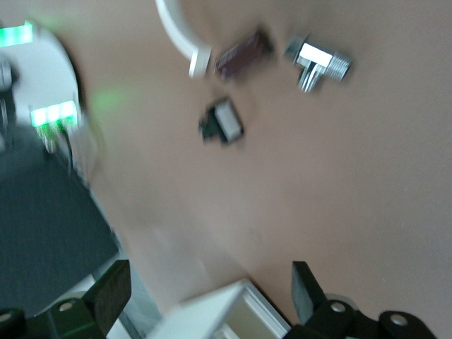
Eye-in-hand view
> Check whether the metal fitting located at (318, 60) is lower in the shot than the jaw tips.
No
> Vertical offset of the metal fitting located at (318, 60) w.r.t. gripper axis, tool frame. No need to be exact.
Up by 0.15 m
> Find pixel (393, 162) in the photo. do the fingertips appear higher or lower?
Lower
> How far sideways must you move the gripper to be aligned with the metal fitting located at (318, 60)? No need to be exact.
Right by 0.09 m
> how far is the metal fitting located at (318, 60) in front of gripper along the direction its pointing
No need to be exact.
0.09 m
